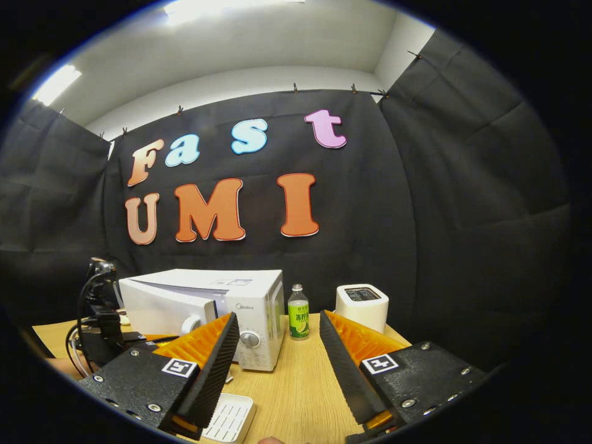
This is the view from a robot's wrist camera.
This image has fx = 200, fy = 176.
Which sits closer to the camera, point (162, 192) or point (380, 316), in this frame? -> Point (380, 316).
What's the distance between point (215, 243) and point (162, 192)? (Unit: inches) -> 18 inches.
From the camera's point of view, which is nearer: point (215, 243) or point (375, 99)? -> Point (215, 243).
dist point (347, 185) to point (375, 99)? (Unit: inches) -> 30 inches.
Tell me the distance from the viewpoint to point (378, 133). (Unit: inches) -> 34 inches.
